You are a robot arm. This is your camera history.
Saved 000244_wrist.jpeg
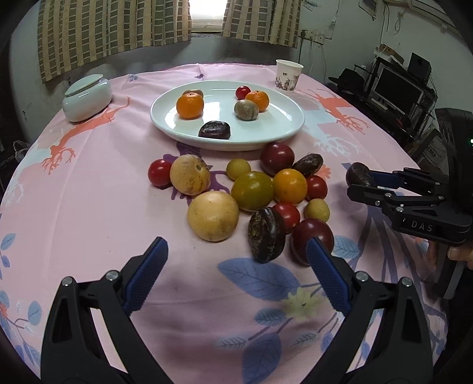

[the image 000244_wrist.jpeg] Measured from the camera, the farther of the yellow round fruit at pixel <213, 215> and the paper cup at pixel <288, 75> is the paper cup.
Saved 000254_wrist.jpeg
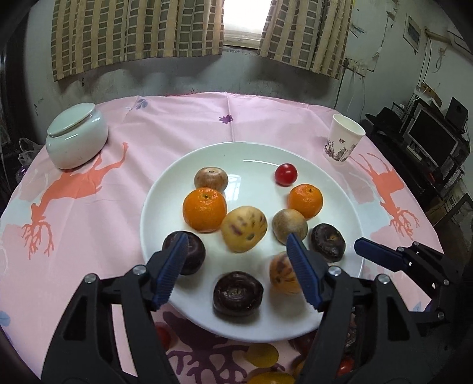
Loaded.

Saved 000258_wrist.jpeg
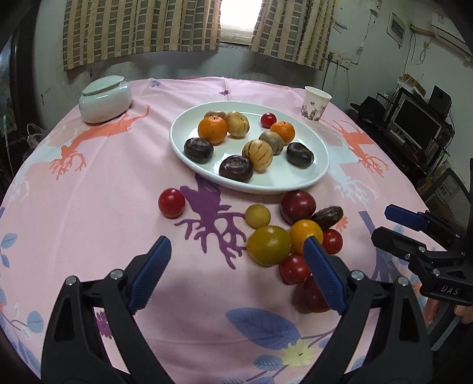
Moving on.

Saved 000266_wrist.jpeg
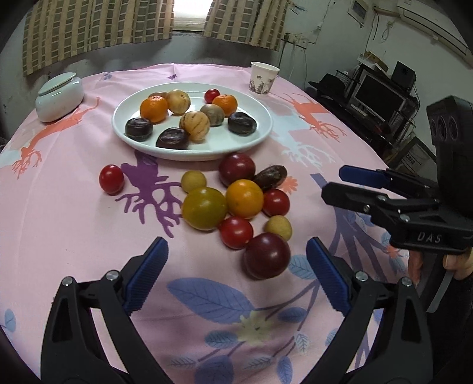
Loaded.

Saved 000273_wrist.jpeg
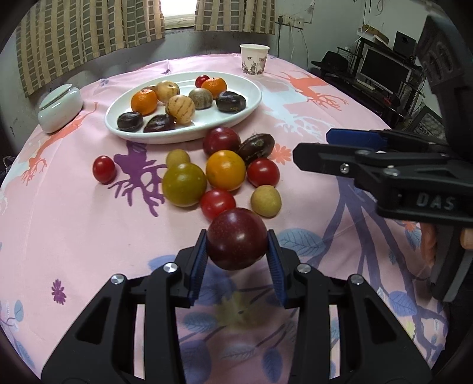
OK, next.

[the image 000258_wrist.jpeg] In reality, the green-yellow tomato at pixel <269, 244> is 4 cm wide.
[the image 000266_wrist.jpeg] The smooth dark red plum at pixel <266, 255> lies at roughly 13 cm from the camera.
